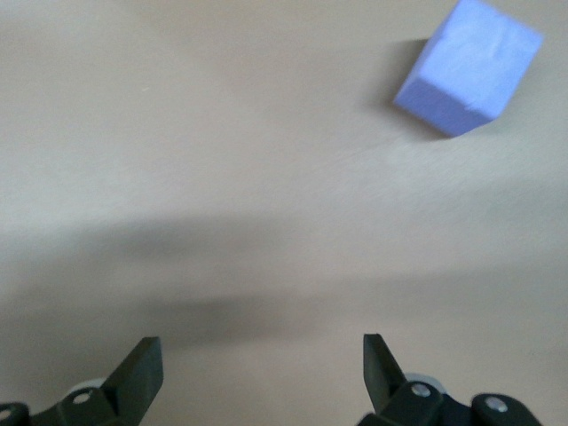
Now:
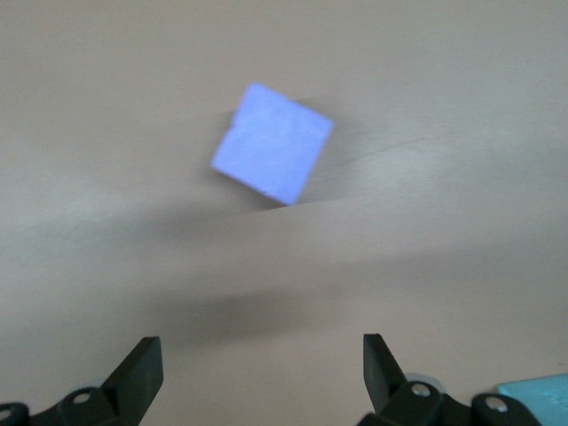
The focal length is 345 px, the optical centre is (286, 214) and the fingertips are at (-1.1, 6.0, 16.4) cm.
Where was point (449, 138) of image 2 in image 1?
out of view
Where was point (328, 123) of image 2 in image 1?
[540, 38]
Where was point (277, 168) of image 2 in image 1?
[483, 81]
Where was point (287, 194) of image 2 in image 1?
[493, 107]
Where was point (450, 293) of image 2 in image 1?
out of view
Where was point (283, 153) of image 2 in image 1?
[490, 67]
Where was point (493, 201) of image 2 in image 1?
out of view
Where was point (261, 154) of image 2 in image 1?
[468, 67]
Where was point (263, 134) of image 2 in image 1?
[471, 47]
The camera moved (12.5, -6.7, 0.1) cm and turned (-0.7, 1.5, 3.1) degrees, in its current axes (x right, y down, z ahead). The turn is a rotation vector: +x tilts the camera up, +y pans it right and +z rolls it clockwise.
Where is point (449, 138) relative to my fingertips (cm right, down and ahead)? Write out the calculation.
In image 1: out of view, so can't triangulate
Depth by eye ≈ 27.3 cm
Right of the camera ≈ 13.1 cm
Down from the camera ≈ -6.0 cm
Offset = (right, down, depth) - fingertips = (13.1, -6.0, 27.3) - (-1.1, 6.0, 16.4) = (14.2, -12.0, 10.9) cm
Would closing now pinch that exact spot? no
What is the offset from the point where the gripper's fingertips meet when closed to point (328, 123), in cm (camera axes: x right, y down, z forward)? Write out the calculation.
In image 1: (540, 38)
Lens distortion: small
With the camera's turn undone = (540, 38) rotated by (0.7, -1.5, -3.1) degrees = (518, 23)
Parallax in x = 518 - 328 = 190 px
Pixels from centre = 518 - 286 = 232 px
Depth = (focal length × move right - pixels from centre × move ahead) / parallax = (345 × 12.5 - 232 × 0.1) / 190 = (4312.5 - 23.2) / 190 = 4289.3 / 190 = 22.6 cm
Right of the camera = (x - centre x) × depth / focal length = (328 - 286) × 22.6 / 345 = 2.8 cm
Down from the camera = (y - centre y) × depth / focal length = (123 - 214) × 22.6 / 345 = -6.0 cm
Offset = (right, down, depth) - fingertips = (2.8, -6.0, 22.6) - (-1.1, 6.0, 16.4) = (3.9, -12.0, 6.2) cm
Would closing now pinch that exact spot? no
